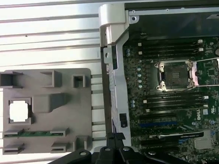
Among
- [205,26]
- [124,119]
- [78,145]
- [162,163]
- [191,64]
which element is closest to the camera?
[162,163]

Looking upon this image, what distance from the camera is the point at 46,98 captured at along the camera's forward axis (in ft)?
0.740

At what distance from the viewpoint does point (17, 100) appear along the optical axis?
345 mm

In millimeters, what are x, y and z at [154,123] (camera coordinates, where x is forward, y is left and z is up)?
(357, -107, -102)

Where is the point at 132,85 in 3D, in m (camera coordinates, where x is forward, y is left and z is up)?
(0.362, -0.056, -0.009)

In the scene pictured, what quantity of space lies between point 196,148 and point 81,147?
0.278 m

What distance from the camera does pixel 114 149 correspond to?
110 mm

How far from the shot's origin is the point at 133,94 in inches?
14.22

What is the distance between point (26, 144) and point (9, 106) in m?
0.103

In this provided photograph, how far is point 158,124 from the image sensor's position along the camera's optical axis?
351 mm

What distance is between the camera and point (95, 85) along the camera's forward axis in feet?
1.230

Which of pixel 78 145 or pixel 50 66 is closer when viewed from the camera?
pixel 78 145

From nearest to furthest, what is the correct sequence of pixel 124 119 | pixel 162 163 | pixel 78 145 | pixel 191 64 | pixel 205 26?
pixel 162 163, pixel 124 119, pixel 205 26, pixel 78 145, pixel 191 64

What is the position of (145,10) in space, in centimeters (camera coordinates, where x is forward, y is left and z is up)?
(21.6, -5.2, 10.5)

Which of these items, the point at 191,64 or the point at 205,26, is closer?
the point at 205,26

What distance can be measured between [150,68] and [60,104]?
8.99 inches

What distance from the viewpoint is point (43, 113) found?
359 mm

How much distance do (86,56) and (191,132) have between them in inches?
11.37

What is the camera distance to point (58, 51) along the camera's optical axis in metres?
0.374

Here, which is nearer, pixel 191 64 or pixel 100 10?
pixel 100 10

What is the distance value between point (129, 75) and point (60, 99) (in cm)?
17.0

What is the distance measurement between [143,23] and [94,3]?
19.4 cm

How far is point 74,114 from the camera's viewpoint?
1.191ft
